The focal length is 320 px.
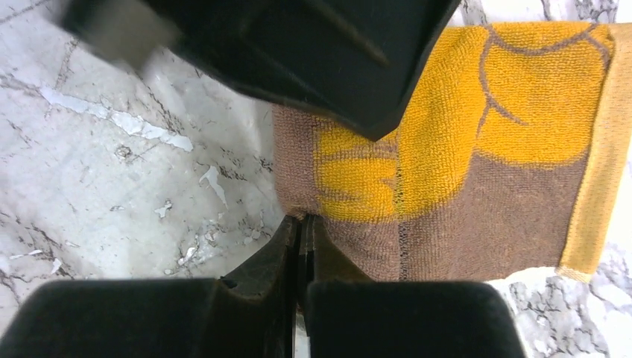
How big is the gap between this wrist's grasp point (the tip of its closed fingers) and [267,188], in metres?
0.024

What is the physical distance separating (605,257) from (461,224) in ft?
0.424

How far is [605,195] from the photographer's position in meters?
0.163

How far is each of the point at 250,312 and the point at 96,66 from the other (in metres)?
0.139

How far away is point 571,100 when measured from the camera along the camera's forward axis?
0.154 metres

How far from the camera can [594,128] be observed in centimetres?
15.7

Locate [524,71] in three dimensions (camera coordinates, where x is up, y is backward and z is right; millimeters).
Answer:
(52, -151, 97)

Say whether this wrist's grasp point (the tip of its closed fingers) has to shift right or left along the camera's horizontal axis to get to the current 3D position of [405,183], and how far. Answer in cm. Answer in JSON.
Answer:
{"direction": "right", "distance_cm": 4.6}

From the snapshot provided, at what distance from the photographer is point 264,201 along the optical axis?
0.156m

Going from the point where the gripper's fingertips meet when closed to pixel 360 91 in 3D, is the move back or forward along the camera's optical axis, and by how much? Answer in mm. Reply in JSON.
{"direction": "back", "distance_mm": 56}

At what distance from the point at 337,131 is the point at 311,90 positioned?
0.046m

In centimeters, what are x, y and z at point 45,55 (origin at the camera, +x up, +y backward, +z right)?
(5.1, -13.1, -11.2)

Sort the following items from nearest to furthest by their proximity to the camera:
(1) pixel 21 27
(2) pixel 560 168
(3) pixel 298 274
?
(3) pixel 298 274 → (1) pixel 21 27 → (2) pixel 560 168

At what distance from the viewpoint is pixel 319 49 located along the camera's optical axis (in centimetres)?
7.6

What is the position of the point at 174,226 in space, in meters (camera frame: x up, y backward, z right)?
(-0.021, -0.148, -0.066)

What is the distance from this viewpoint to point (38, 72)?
131 mm

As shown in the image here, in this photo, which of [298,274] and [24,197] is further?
[24,197]

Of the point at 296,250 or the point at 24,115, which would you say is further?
the point at 24,115

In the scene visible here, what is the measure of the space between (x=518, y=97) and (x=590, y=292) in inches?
5.79

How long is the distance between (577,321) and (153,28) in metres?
0.275

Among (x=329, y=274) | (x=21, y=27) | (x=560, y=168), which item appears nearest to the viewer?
(x=329, y=274)

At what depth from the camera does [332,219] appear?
13.6 cm

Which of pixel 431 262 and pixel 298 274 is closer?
pixel 298 274

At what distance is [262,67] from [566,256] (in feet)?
0.631

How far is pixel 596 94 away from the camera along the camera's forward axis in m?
0.153

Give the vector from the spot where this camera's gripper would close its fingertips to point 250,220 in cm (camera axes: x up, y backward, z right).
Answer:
(0.0, -0.6, -2.6)

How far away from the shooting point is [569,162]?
162mm
